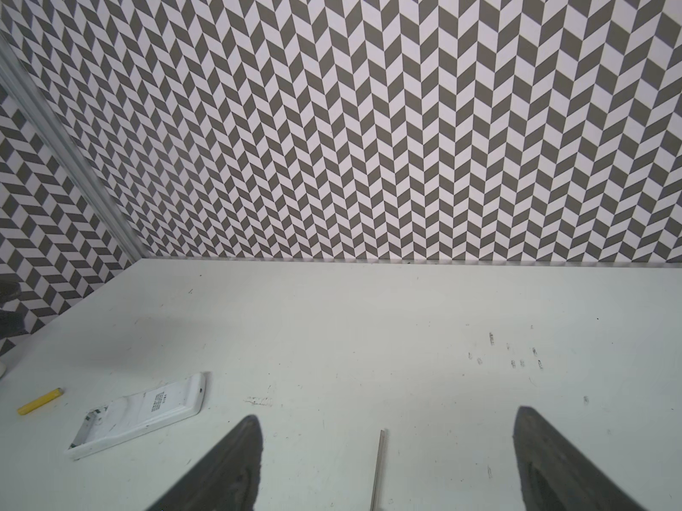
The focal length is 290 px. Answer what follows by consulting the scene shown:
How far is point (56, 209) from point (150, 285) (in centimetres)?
25.4

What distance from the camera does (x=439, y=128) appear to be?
1.340 feet

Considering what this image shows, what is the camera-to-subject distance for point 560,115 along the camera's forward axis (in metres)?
0.35

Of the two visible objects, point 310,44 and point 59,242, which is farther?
point 59,242

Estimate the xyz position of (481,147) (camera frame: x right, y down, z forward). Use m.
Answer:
(0.208, -0.148, 0.402)

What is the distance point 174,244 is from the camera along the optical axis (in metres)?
0.71

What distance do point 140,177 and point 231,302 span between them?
322 mm

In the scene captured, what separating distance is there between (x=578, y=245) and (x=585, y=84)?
22.5 cm

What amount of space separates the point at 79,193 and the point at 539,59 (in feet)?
2.96

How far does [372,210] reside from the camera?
1.673 feet

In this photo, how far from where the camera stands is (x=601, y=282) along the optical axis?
1.262 ft

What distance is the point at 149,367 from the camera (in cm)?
45.6

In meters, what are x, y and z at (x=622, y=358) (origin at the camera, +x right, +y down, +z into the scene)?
(0.329, 0.112, 0.290)

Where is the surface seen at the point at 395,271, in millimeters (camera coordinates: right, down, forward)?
(104, 28, 508)

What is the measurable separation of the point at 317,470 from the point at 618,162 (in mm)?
525

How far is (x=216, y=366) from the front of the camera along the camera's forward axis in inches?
16.81

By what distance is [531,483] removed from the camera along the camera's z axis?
0.227 feet

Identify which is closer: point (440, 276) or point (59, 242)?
point (440, 276)

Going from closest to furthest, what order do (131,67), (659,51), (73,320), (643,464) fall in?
(643,464) < (659,51) < (131,67) < (73,320)

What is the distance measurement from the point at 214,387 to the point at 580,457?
0.42 metres

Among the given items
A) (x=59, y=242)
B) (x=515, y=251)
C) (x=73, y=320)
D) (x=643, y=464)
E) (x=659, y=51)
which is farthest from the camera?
(x=59, y=242)

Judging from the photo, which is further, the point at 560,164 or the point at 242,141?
the point at 242,141

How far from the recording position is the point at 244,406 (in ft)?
1.19
